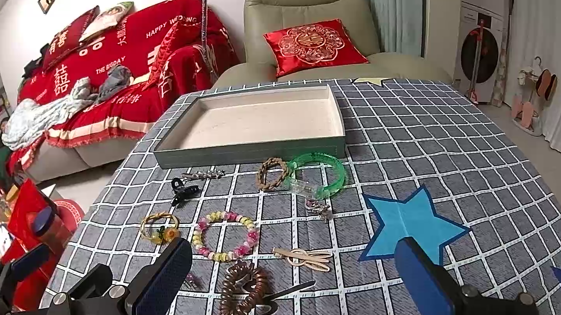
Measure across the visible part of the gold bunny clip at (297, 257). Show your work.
Real size: about 5.3 cm
Endpoints: (273, 254), (329, 262)
Size in pixels = sqrt((329 - 273)^2 + (262 - 254)^2) = 57 px
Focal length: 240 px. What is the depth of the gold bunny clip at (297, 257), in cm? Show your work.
Depth = focal length * real size / size in pixels = 240 * 5.3 / 57 = 22.3 cm
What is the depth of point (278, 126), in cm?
40.8
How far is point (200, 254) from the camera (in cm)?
22.7
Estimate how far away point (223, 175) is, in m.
0.325
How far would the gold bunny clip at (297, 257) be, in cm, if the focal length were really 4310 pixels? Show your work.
Depth = focal length * real size / size in pixels = 4310 * 5.3 / 57 = 400.8 cm
